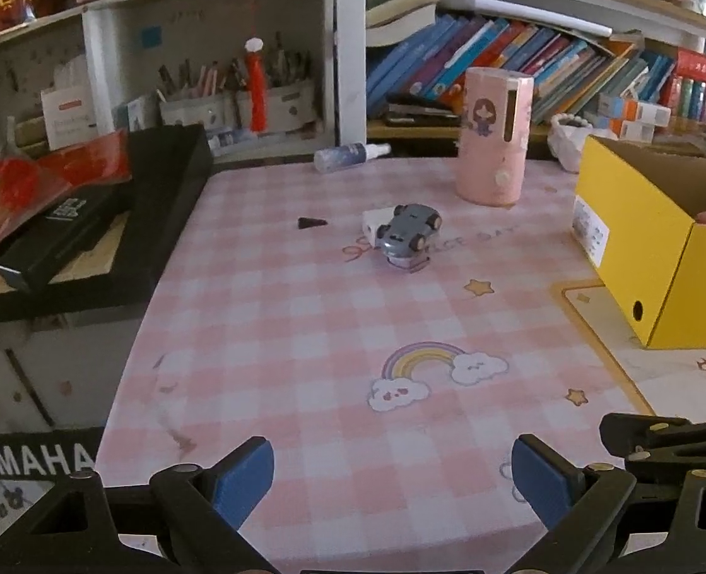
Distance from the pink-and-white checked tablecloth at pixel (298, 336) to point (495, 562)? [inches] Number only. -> 8.7
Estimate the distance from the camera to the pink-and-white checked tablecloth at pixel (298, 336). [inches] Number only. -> 14.4
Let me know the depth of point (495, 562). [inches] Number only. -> 8.2
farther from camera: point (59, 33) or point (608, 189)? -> point (59, 33)
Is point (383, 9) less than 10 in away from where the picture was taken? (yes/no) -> no
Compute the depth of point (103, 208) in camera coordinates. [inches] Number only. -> 19.4
